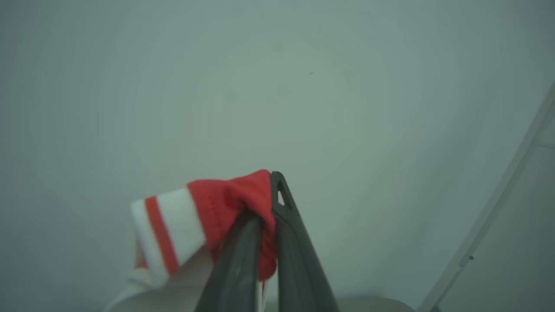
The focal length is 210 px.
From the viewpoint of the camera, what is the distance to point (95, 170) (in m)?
0.317

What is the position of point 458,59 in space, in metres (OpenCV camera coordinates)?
(0.399, -0.251, 0.454)

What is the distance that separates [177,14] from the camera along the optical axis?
0.279 metres

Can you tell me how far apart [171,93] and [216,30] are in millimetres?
112

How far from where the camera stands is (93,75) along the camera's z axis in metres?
0.275

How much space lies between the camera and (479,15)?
433 millimetres

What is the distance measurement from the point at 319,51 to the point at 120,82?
31.7 cm

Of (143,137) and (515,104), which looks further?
(515,104)

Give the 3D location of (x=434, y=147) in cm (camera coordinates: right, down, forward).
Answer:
(39.7, -6.2, 53.3)

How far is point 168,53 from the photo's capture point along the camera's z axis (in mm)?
294

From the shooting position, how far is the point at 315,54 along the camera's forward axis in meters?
0.374

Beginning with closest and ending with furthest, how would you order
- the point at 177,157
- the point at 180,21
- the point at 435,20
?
the point at 180,21 < the point at 177,157 < the point at 435,20

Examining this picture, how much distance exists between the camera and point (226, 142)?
369 millimetres

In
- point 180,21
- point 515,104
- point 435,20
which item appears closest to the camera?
point 180,21

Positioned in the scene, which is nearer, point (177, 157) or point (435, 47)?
point (177, 157)

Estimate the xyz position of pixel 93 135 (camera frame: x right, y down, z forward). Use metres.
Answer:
(-0.270, -0.053, 0.300)

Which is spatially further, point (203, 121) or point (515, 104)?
point (515, 104)

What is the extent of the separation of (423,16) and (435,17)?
3.2 centimetres

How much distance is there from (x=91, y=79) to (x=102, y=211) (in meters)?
0.204

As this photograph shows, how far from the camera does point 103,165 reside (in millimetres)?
318

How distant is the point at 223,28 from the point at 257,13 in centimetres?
6.0

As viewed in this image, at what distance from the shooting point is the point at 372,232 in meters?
0.602

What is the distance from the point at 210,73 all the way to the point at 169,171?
0.566 feet
